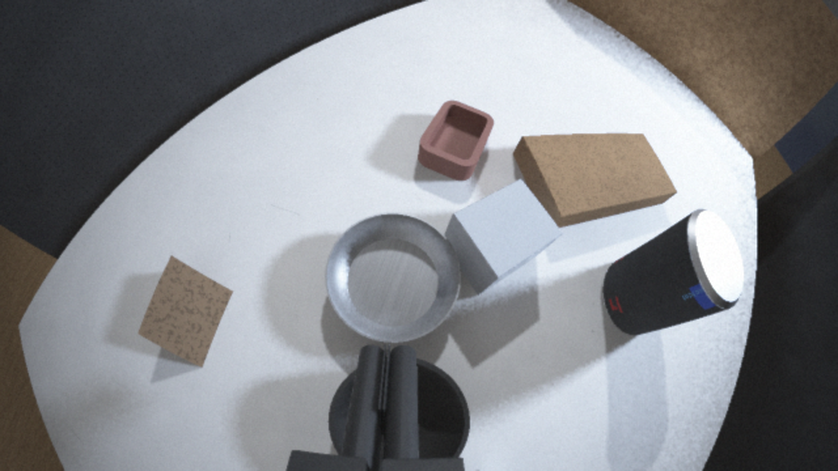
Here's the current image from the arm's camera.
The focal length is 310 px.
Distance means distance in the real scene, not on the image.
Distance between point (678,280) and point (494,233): 13.2 cm
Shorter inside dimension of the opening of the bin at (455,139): 4.0 cm
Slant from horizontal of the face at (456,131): 0 deg
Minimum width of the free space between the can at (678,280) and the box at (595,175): 4.4 cm
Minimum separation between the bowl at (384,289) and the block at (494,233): 0.4 cm
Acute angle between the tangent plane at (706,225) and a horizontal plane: 0 deg
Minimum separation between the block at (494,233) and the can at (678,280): 6.9 cm
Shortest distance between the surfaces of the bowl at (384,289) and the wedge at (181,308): 8.5 cm
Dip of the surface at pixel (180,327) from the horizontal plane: 35 deg
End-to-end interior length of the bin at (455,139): 6.2 cm
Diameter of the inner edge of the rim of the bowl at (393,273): 8.9 cm
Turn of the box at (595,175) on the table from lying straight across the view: 14 deg
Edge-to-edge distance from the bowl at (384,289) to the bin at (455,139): 6.1 cm
